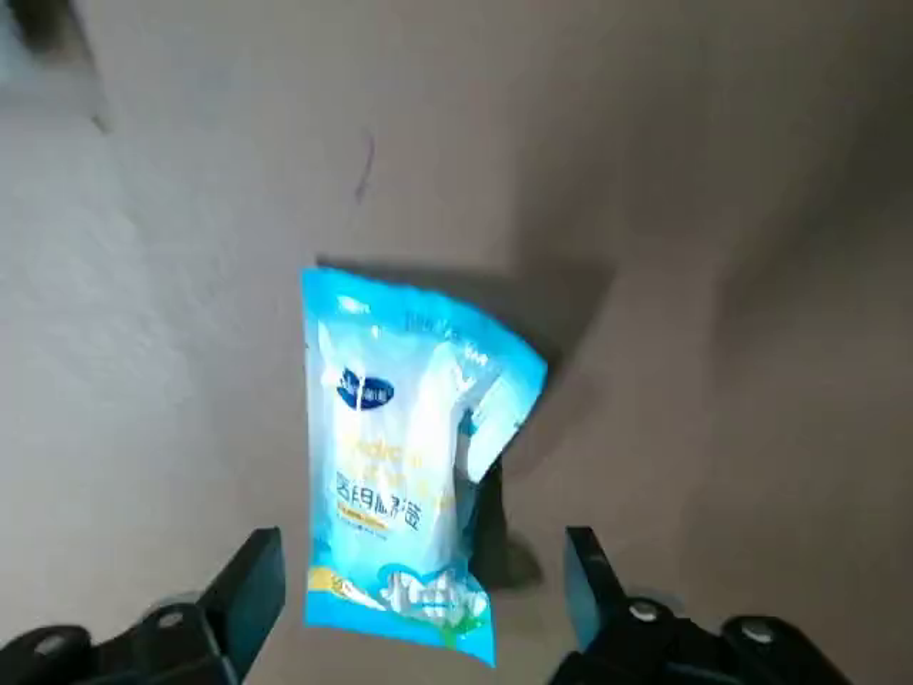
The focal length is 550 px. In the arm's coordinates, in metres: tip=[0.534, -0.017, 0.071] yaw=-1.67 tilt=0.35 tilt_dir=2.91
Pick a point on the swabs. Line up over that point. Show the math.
Swabs: at (408, 457)
Spot straight below the gripper: (441, 431)
Error right in the picture ≈ -0.013 m
Error up in the picture ≈ -0.013 m
Picture right, in the arm's axes = (cos(yaw), sin(yaw)) = (cos(-1.67), sin(-1.67)) = (-0.099, -0.995)
Picture up, in the arm's axes = (-sin(yaw), cos(yaw)) = (0.995, -0.099)
Move = error right × picture right + error up × picture up = -0.013 × (-0.099, -0.995) + (-0.013) × (0.995, -0.099) = (-0.012, 0.014) m
Target = tip + move = (0.534, -0.017) + (-0.012, 0.014) = (0.522, -0.003) m
Length of the move = √((-0.012)² + 0.014²) = 0.018 m
Lined up before the move (within 0.02 m)? 0.018 < 0.02, so yes
